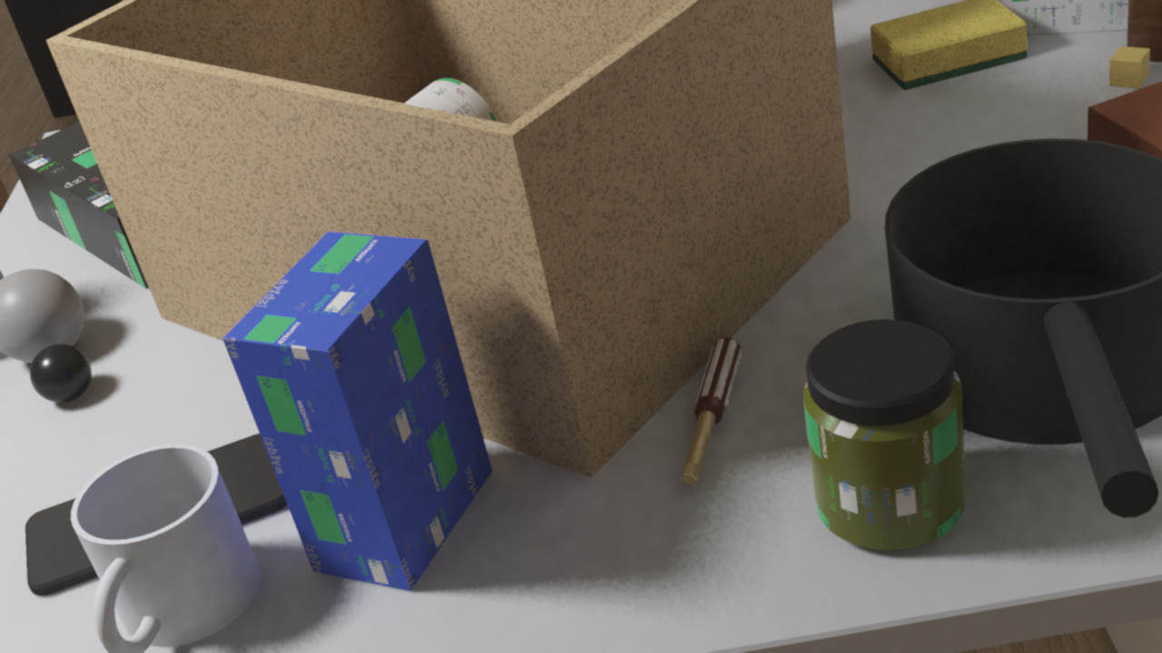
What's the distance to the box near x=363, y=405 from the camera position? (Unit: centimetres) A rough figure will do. 72 centimeters
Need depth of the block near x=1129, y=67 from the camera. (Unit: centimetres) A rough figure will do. 107 centimeters
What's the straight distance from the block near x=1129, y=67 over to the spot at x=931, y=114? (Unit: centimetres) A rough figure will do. 15 centimeters
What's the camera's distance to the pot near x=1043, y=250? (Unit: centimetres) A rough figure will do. 89 centimeters
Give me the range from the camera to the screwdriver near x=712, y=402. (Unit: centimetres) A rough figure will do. 84 centimeters
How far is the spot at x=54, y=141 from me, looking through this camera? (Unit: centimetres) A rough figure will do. 120 centimeters
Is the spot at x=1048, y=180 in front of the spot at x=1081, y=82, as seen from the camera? Yep
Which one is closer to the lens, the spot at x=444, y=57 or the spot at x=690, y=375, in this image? The spot at x=690, y=375
